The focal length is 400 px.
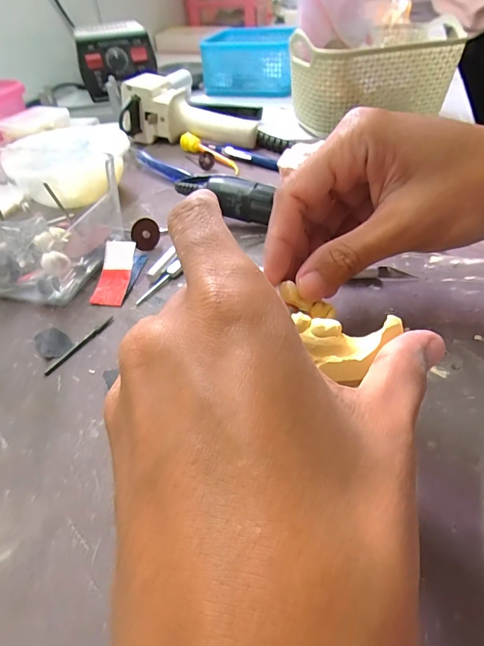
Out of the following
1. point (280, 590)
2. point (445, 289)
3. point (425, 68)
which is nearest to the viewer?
point (280, 590)

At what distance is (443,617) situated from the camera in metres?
0.127

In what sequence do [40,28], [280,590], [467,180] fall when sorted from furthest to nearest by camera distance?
[40,28] → [467,180] → [280,590]

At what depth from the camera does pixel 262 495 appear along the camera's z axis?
7.3 cm

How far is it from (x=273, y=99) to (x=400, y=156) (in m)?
0.456

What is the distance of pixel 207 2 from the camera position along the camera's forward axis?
3.094ft

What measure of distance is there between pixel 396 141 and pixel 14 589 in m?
0.227

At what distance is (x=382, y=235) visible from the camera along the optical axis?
17.8 centimetres

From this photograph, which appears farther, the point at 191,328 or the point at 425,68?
the point at 425,68

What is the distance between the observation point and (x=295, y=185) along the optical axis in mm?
186

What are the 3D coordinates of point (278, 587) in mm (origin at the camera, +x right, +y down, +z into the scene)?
(6, 43, 65)

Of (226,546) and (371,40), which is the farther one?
(371,40)

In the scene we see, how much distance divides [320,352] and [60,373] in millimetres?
139

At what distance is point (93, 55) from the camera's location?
530 millimetres

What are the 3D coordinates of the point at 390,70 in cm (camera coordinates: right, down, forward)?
(14.4, -24.3, 38.6)

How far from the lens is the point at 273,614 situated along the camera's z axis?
0.208 feet

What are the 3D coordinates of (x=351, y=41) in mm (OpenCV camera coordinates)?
(124, -318, 453)

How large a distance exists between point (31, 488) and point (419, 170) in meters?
0.210

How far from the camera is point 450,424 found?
0.177 meters

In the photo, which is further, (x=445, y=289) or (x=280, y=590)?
(x=445, y=289)

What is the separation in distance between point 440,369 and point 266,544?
0.163 metres

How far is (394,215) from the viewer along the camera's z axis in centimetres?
17.6
